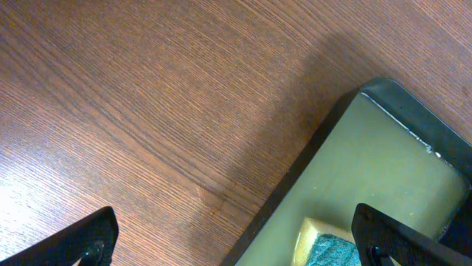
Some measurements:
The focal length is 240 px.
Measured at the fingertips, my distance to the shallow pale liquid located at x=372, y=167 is 0.202 metres.
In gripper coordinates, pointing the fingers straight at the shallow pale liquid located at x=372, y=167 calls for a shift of 0.138 metres to the right and 0.065 metres down.
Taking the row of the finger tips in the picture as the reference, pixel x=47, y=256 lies below it.
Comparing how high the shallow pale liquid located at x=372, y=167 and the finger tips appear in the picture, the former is higher.
